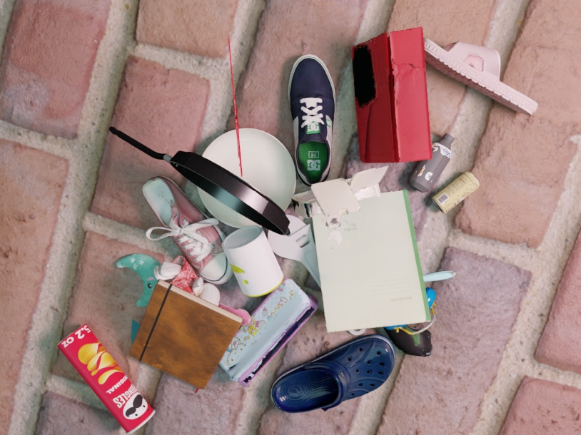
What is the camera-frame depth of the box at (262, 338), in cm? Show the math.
Edge pixels: (304, 291), (227, 375)
Actual size across the view ≈ 21.3 cm
Size in pixels = √((304 - 227)² + (375 - 291)²) = 114 px
Focal length ≈ 650 px
Distance = focal length · actual size / size in pixels = 650 · 21.3 / 114 = 121.4 cm
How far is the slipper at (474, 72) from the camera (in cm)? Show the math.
Edge pixels: (423, 44), (537, 104)
Actual size across the view ≈ 22.2 cm
Size in pixels = √((537 - 423)² + (104 - 44)²) = 129 px
Distance = focal length · actual size / size in pixels = 650 · 22.2 / 129 = 111.9 cm
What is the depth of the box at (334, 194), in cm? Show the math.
Edge pixels: (292, 199), (386, 172)
Actual size across the view ≈ 16.6 cm
Size in pixels = √((386 - 292)² + (199 - 172)²) = 98 px
Distance = focal length · actual size / size in pixels = 650 · 16.6 / 98 = 110.1 cm
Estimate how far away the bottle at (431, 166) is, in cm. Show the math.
Edge pixels: (449, 134), (416, 190)
Actual size across the view ≈ 11.8 cm
Size in pixels = √((449 - 416)² + (190 - 134)²) = 65 px
Distance = focal length · actual size / size in pixels = 650 · 11.8 / 65 = 118.0 cm
